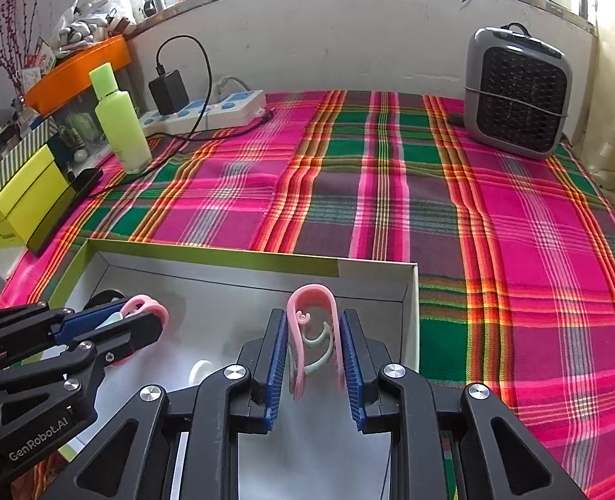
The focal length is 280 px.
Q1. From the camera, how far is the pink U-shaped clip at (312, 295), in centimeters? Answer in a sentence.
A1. Its depth is about 12.2 centimetres.

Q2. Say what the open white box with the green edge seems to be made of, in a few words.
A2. Cardboard or stiff paperboard

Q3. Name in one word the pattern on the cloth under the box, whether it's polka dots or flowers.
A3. Plaid

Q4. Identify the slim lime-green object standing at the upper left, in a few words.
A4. A plastic bottle

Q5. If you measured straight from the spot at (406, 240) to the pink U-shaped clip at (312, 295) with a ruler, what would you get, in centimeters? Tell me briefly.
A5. approx 8.8 centimetres

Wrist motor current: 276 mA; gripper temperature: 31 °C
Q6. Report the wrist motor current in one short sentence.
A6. The wrist motor current is 276 mA.

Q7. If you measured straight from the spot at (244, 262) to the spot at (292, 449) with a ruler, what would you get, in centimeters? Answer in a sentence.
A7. My estimate is 9.9 centimetres.

